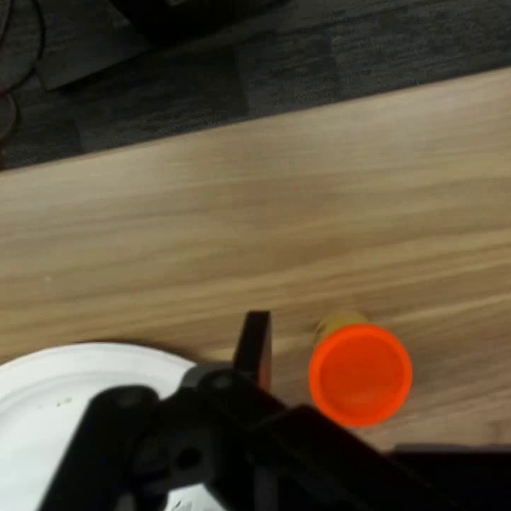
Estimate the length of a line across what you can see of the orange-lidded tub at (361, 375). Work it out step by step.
True size ≈ 5.1 cm
Edges: (310, 360), (411, 383)
Size in pixels = √((411 − 310)² + (383 − 360)²) = 104 px
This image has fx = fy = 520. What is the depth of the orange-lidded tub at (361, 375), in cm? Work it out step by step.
Distance = focal length × true size / size in pixels = 520 × 5.1 / 104 = 25.5 cm
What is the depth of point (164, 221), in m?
0.29
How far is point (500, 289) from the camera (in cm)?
31.1
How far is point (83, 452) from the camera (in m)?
0.09
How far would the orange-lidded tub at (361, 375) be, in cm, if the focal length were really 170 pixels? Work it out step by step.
Distance = focal length × true size / size in pixels = 170 × 5.1 / 104 = 8.3 cm
